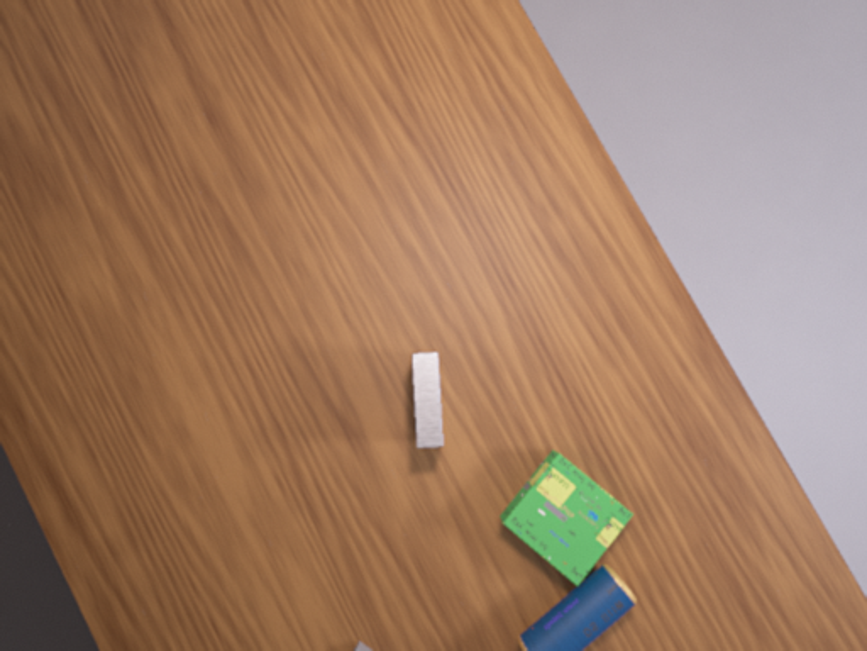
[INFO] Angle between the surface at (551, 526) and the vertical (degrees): 90°
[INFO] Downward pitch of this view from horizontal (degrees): 85°
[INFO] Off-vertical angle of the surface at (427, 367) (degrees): 90°
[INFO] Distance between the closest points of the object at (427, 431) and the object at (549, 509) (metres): 0.108 metres
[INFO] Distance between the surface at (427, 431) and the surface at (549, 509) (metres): 0.168 metres
